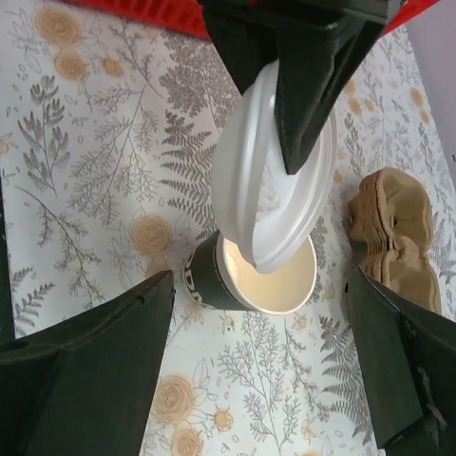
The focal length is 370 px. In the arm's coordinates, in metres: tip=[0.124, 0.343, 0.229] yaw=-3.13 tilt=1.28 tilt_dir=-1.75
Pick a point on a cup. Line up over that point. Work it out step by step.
Cup: pixel (221, 280)
Spot straight below the gripper: (125, 326)
Gap right in the image ≈ 0.041 m
Gap up in the image ≈ 0.028 m
Image right, in the arm's axes = (cos(yaw), sin(yaw)) = (cos(-3.13), sin(-3.13)) = (-1.000, -0.012)
Image up, in the arm's axes = (-sin(yaw), cos(yaw)) = (0.012, -1.000)
Move = gap right · image right + gap up · image up = 0.041 · (-1.000, -0.012) + 0.028 · (0.012, -1.000) = (-0.041, -0.028) m
Target = tip + move = (0.124, 0.343) + (-0.041, -0.028) = (0.083, 0.315) m
Distance to move = √((-0.041)² + (-0.028)²) = 0.050 m
Lined up before moving (within 0.02 m)? 0.050 ≥ 0.02, so no
